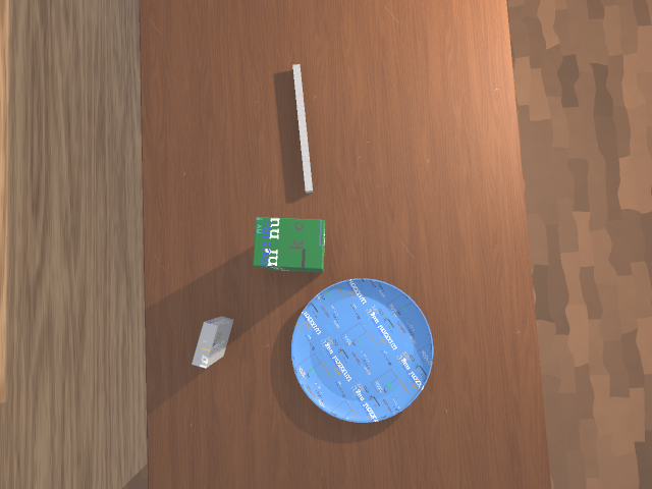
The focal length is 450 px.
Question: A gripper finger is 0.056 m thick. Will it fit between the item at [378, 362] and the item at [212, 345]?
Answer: Yes.

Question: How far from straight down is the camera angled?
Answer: About 5 deg.

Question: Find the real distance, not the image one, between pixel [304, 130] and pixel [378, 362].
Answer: About 0.347 m.

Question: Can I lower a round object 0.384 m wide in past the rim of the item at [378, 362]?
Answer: No.

